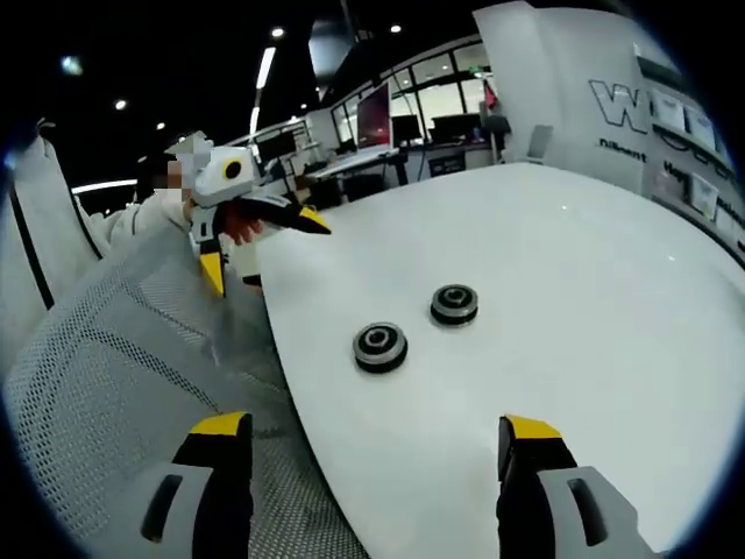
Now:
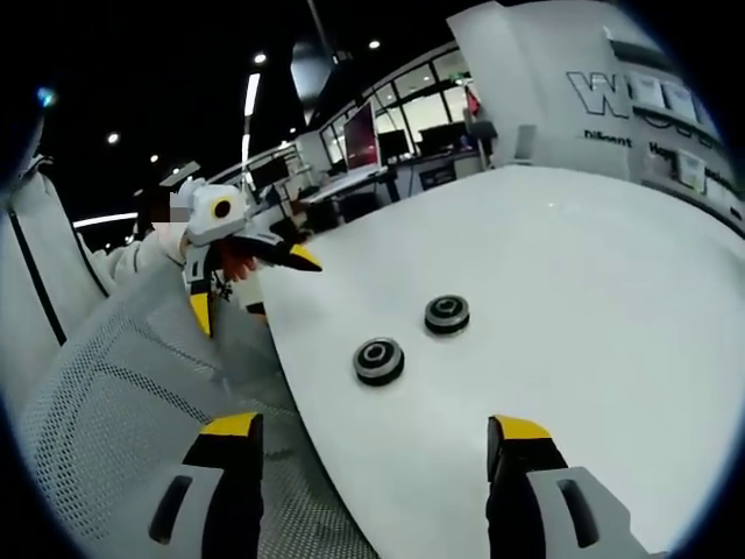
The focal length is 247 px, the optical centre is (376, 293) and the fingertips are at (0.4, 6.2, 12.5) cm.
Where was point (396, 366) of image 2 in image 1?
[399, 353]
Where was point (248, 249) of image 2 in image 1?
[255, 211]
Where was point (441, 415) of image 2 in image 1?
[445, 409]
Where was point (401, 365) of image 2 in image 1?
[404, 353]
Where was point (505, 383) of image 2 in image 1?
[512, 381]
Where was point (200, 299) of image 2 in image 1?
[211, 259]
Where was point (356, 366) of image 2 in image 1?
[356, 350]
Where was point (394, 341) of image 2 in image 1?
[397, 328]
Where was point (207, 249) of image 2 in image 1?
[215, 211]
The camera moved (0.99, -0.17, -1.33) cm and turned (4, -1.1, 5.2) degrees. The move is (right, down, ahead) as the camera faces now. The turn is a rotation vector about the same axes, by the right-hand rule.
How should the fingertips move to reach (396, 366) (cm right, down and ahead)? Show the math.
Match in image 1: (399, 353)
Lens distortion: small
With the camera's turn undone = (399, 353) rotated by (-4, 1.1, -5.2) degrees = (411, 369)
Parallax in x = 411 - 396 = 15 px
Pixels from centre = 411 - 376 = 35 px
Depth = (focal length · move right - pixels from centre · move ahead) / parallax = (247 · 0.99 - 35 · (-1.33)) / 15 = (244.53 - (-46.55)) / 15 = 291.08 / 15 = 19.4 cm
Right of the camera = (x - centre x) · depth / focal length = (396 - 376) · 19.4 / 247 = 1.6 cm
Down from the camera = (y - centre y) · depth / focal length = (366 - 293) · 19.4 / 247 = 5.7 cm
Offset = (right, down, depth) - fingertips = (1.6, 5.7, 19.4) - (0.4, 6.2, 12.5) = (1.2, -0.5, 6.9) cm
Between the fingers? no
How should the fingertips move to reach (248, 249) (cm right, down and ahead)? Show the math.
Match in image 1: (255, 211)
Lens distortion: too large to triangulate
Estimated depth ≈ 29.2 cm
Right of the camera ≈ -16.9 cm
Down from the camera ≈ -5.8 cm
Offset = (right, down, depth) - fingertips = (-16.9, -5.8, 29.2) - (0.4, 6.2, 12.5) = (-17.3, -12.0, 16.7) cm
Between the fingers? no
